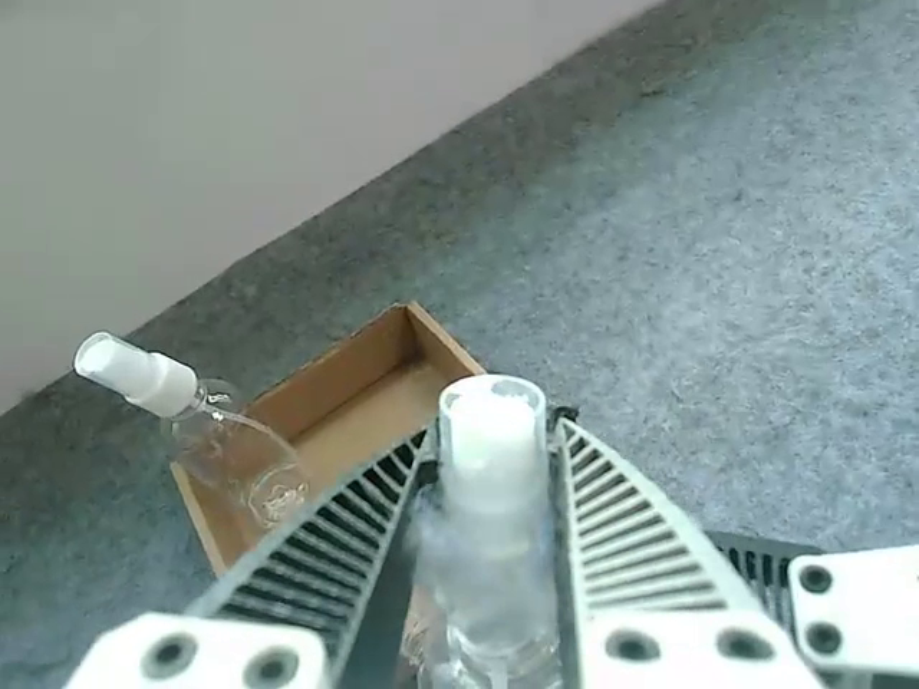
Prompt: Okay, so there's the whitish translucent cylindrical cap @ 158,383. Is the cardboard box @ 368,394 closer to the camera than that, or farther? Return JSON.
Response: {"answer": "farther"}

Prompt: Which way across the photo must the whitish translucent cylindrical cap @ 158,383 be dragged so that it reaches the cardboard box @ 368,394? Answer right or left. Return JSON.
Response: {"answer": "right"}

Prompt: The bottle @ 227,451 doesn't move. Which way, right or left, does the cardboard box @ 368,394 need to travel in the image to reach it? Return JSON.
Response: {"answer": "left"}

